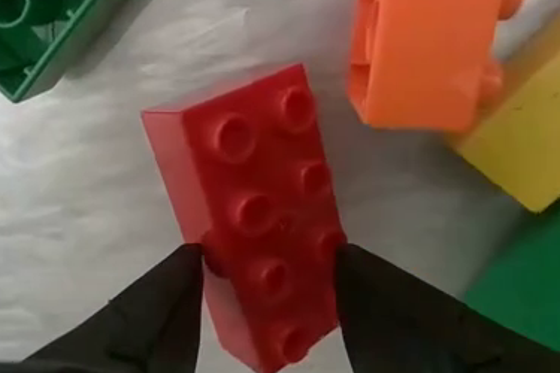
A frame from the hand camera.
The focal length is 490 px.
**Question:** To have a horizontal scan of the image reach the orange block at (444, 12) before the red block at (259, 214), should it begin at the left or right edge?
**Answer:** Right

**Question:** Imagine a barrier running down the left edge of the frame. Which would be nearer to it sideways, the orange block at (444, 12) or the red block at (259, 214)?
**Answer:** The red block

